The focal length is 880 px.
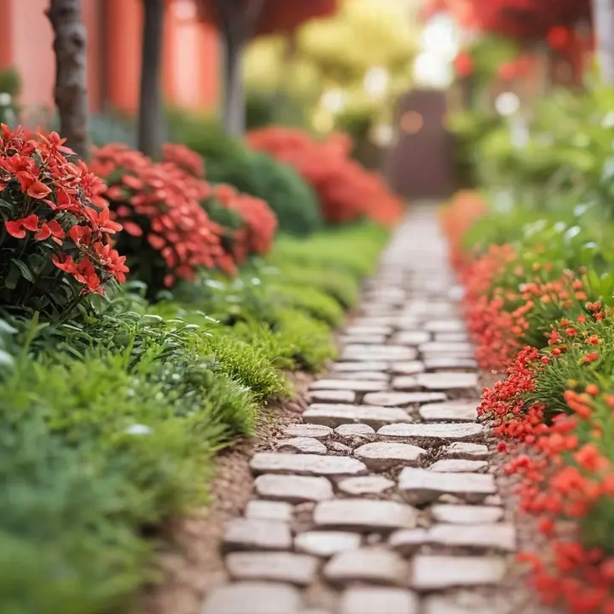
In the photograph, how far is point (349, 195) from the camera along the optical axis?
964cm

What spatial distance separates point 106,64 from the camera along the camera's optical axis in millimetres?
11758

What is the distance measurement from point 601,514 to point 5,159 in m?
2.28

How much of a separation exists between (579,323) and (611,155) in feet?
10.0

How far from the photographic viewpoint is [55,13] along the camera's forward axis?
465 cm

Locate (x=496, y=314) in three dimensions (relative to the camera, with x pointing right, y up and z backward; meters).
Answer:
(0.94, -0.04, -4.30)

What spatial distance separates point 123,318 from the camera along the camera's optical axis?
3.46m

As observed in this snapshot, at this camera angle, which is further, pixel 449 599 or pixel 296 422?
pixel 296 422

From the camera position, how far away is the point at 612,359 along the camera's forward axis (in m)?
2.97

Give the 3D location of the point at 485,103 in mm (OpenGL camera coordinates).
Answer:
(3865, 4420, -18660)

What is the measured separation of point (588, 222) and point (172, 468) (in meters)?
4.06

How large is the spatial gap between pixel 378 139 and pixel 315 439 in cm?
1467

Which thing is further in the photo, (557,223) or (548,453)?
(557,223)

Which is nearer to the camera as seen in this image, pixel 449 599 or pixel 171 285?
pixel 449 599

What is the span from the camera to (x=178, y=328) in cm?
357

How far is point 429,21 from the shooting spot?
23.7m

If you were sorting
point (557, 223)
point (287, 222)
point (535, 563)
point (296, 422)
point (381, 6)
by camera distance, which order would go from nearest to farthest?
point (535, 563) → point (296, 422) → point (557, 223) → point (287, 222) → point (381, 6)

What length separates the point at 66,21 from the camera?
4.66m

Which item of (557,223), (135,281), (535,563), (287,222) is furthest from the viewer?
(287,222)

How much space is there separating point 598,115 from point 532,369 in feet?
13.4

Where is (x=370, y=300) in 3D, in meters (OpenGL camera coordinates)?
(0.45, 0.05, -6.23)

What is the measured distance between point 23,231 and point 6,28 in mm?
6374

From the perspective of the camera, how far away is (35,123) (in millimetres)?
7412
